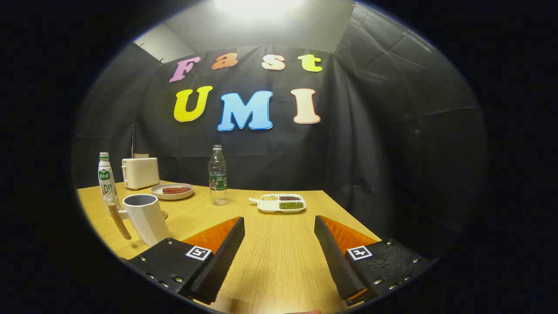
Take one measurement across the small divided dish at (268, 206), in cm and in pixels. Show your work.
Physical size ≈ 15.0 cm
Edges: (257, 203), (305, 203)
Apparent size = 305 - 257 = 48 px
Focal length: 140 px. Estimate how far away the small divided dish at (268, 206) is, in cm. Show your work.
Distance = focal length × physical size / apparent size = 140 × 15.0 / 48 = 43.8 cm
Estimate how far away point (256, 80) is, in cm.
82.1
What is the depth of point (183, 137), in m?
0.773
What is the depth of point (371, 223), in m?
0.621
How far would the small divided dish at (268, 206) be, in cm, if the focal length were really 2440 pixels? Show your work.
Distance = focal length × physical size / apparent size = 2440 × 15.0 / 48 = 762.5 cm
